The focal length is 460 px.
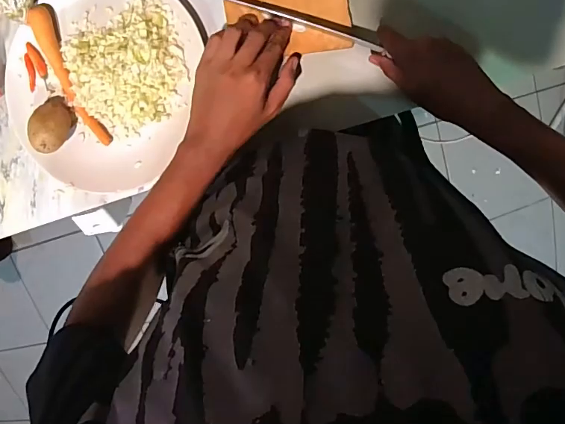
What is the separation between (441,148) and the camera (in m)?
1.47

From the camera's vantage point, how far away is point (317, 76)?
1.638 ft

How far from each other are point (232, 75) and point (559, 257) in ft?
5.52

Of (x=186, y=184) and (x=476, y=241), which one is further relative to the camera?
(x=186, y=184)

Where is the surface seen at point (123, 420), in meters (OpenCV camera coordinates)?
(-0.084, 0.111, 0.215)

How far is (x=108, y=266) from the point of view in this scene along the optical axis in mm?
435

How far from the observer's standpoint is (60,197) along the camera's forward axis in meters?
0.54

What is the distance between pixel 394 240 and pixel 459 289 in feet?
0.20

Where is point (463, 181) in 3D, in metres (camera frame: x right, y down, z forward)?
(0.626, -0.099, 1.500)

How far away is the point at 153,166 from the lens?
1.701ft

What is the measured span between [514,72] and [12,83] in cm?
63.4

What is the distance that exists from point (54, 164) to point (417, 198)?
42.1cm

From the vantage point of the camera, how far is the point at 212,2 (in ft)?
1.52

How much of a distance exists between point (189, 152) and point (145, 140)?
0.08 meters

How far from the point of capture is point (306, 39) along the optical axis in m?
0.48

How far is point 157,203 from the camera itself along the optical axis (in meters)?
0.45

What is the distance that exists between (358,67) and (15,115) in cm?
42.4

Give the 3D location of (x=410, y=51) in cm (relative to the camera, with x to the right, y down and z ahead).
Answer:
(12.7, -15.9, 42.5)

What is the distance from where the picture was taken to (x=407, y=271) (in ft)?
0.82
